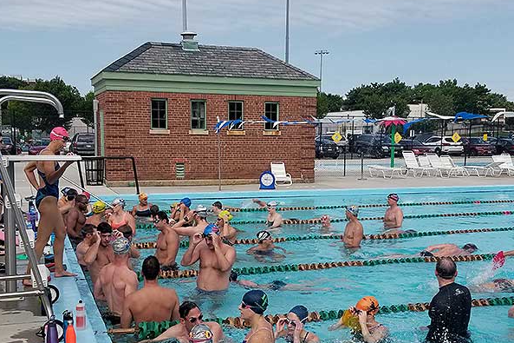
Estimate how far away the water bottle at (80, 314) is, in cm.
524.2
